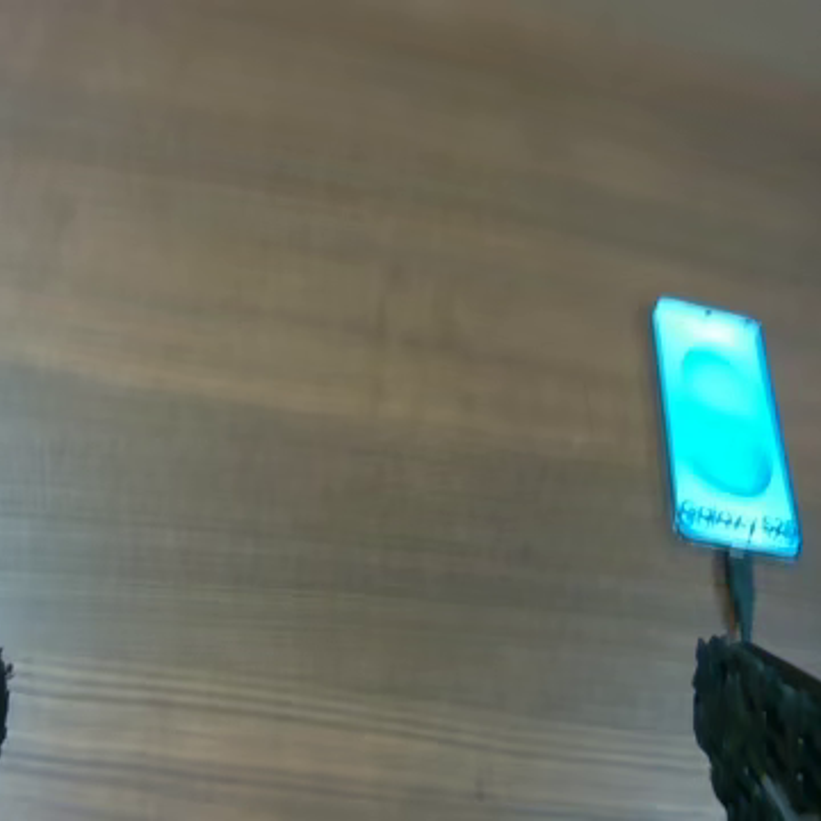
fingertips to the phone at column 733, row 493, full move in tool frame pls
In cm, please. 18.5 cm to the right, then 12.8 cm down, then 24.6 cm forward
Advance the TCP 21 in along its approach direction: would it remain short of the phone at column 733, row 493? no
